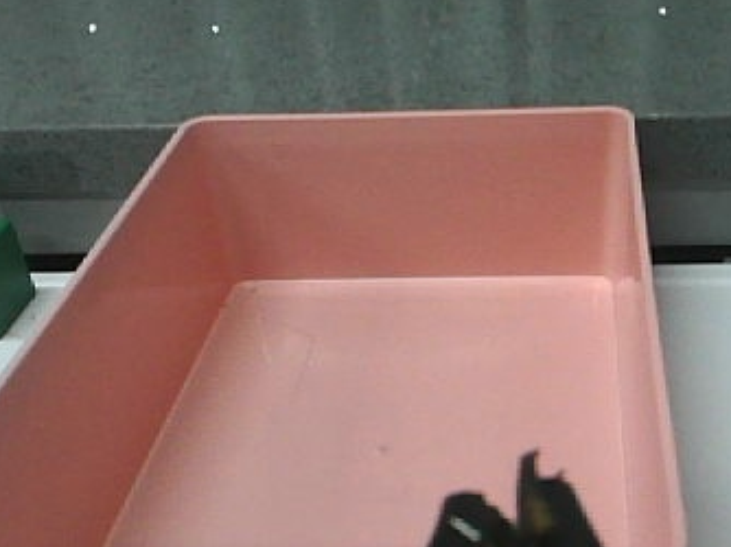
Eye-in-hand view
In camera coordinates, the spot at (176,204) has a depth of 56 cm.
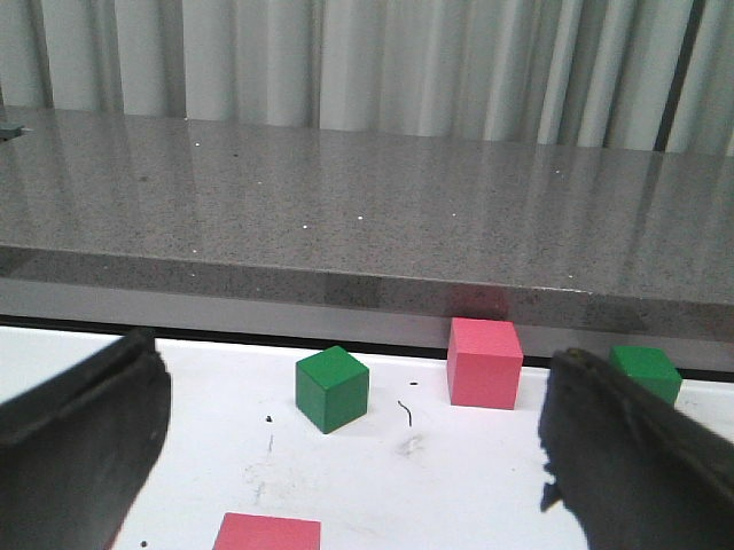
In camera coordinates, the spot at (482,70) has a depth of 110 cm.
